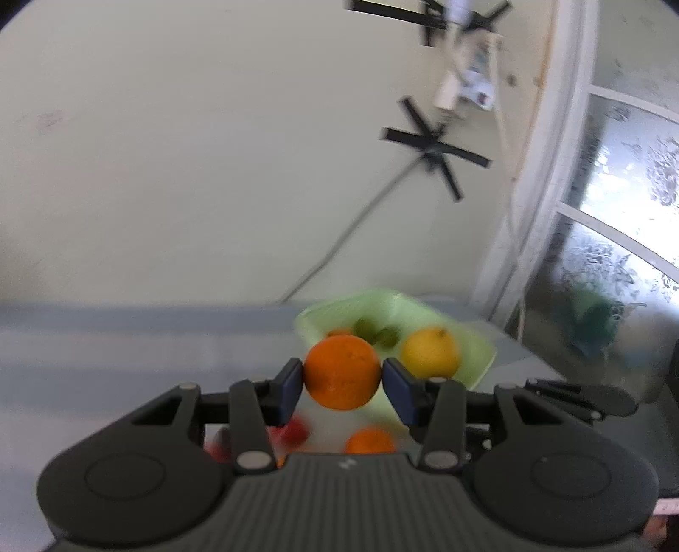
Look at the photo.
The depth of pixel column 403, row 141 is 39 centimeters.
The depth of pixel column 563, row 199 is 50 centimeters.
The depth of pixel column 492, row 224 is 57 centimeters.
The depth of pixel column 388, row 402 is 25 centimeters.
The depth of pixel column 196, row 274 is 36 centimeters.
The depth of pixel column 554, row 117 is 45 centimeters.
